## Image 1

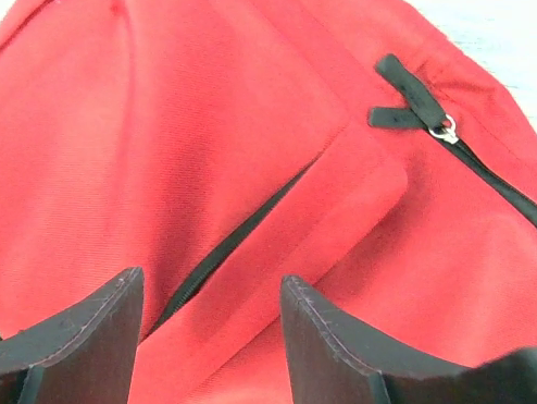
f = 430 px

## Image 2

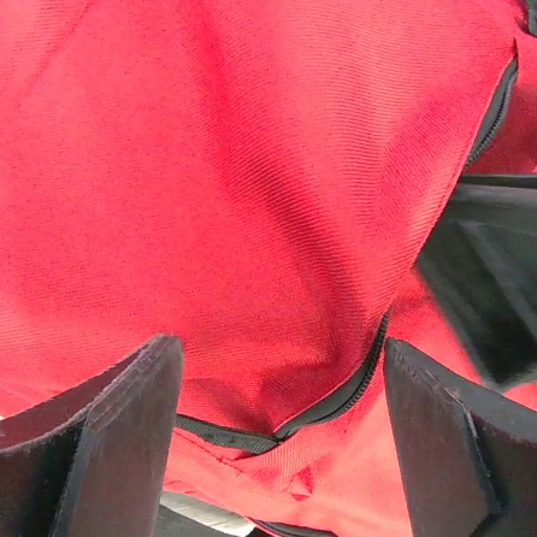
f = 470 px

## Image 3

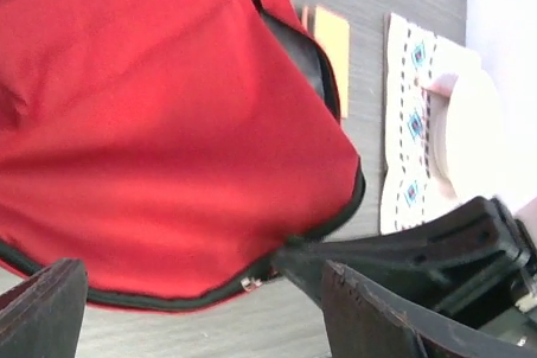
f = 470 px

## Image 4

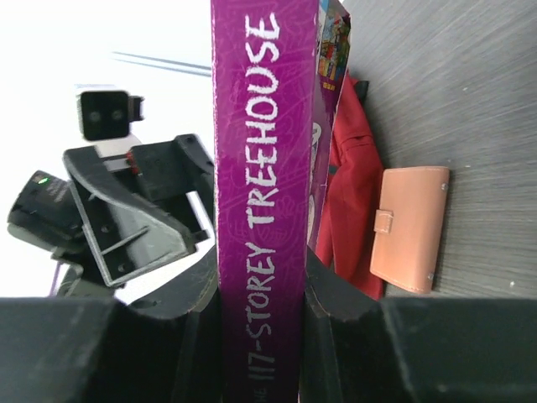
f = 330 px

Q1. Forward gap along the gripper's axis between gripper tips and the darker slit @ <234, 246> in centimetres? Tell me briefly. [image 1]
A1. About 4.8 cm.

